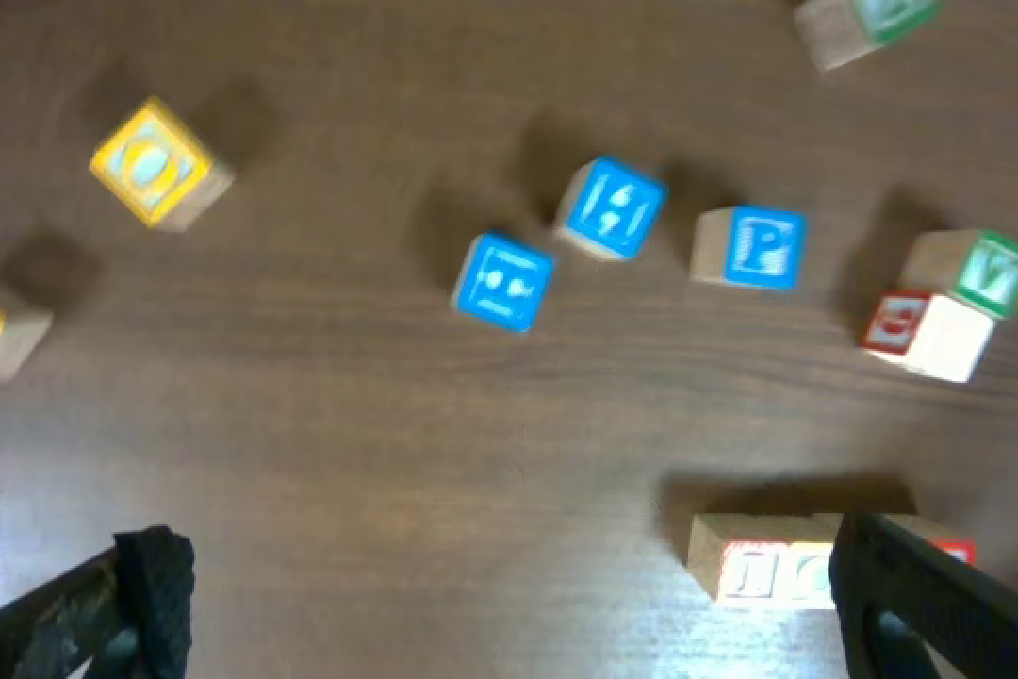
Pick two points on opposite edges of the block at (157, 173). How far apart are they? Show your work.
Actual size ≈ 3.3 cm
Edges: (128, 205), (192, 138)
Size in pixels = √((192 - 128)² + (205 - 138)²) = 93 px
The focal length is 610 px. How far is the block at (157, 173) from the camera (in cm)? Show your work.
Depth = focal length · actual size / size in pixels = 610 · 3.3 / 93 = 21.6 cm
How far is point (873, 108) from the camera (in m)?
0.278
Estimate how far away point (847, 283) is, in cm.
28.6
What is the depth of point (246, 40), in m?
0.244
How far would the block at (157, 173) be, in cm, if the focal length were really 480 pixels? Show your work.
Depth = focal length · actual size / size in pixels = 480 · 3.3 / 93 = 17.0 cm
